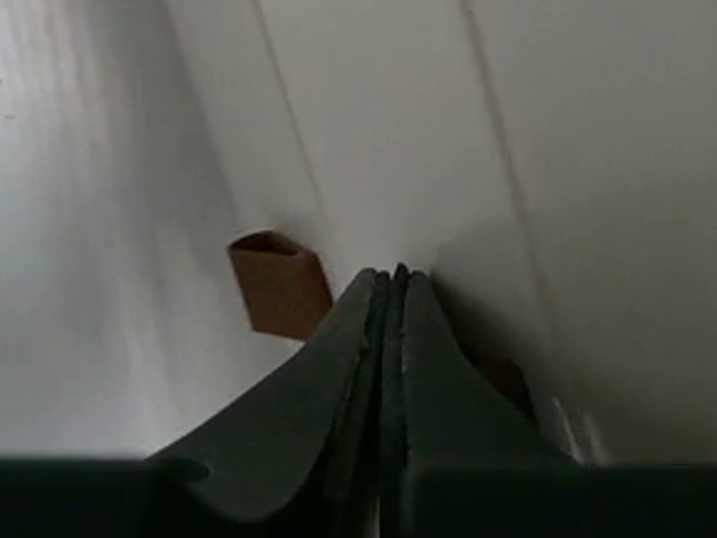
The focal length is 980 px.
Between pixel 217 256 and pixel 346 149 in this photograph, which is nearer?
pixel 346 149

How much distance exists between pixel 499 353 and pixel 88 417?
5.74 inches

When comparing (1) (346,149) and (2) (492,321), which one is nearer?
(2) (492,321)

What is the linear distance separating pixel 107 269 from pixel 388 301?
5.01 inches

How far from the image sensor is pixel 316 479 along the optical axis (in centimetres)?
7.5

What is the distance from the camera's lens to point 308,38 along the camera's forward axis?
154 millimetres

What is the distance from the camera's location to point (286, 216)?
8.06 inches

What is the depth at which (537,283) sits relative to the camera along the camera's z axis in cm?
11.3

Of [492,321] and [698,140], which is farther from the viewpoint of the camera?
[492,321]

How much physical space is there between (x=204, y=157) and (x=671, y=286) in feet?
0.565

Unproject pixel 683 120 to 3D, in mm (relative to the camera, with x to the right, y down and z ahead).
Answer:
(27, -12, 78)

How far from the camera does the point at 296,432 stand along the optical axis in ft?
0.284

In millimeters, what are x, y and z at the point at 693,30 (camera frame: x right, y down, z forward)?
(26, -18, 73)

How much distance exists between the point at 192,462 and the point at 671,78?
0.161ft

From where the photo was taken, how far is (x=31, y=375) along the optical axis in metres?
0.240

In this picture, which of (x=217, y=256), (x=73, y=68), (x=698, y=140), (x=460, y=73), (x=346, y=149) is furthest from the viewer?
(x=217, y=256)

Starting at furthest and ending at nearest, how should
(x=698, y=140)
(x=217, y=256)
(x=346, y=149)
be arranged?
1. (x=217, y=256)
2. (x=346, y=149)
3. (x=698, y=140)

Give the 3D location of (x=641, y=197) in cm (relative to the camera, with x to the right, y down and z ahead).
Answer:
(2.6, -0.7, 8.7)

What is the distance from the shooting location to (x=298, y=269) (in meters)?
0.194

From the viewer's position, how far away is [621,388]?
104 mm

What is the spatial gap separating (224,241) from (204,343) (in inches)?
1.04

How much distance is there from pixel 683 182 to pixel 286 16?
0.307ft

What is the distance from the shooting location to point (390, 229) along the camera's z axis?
15.0 cm
